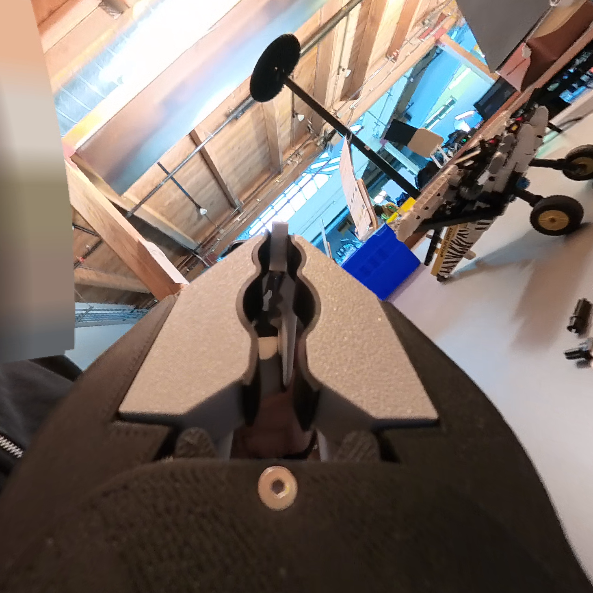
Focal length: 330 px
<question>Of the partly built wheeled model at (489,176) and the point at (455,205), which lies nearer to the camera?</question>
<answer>partly built wheeled model at (489,176)</answer>
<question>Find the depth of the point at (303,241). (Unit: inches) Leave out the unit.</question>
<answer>5</answer>
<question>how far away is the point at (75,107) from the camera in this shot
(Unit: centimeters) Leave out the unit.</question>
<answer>183</answer>
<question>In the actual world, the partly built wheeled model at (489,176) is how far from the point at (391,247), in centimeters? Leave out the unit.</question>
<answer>34</answer>
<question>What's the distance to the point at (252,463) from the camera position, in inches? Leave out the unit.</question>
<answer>2</answer>
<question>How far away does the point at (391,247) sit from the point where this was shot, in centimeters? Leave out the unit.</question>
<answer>63</answer>
